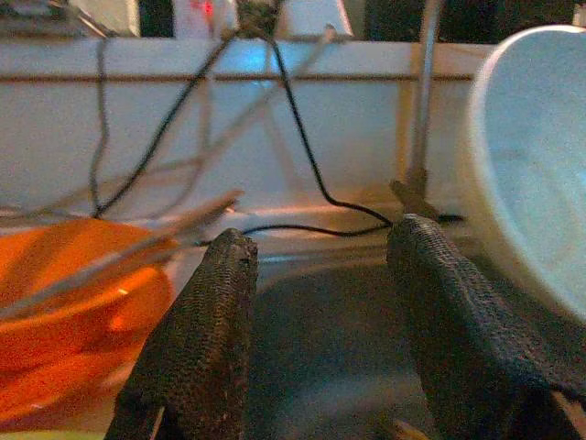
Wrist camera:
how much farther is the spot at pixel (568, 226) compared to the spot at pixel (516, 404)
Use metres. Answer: 0.179m
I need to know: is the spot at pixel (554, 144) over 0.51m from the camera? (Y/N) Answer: N
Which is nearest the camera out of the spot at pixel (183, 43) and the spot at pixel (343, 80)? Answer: The spot at pixel (183, 43)
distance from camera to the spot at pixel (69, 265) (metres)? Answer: 0.337m
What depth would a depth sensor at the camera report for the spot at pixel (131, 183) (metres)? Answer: 0.382m
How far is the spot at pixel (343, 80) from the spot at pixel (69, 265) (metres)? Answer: 0.362m
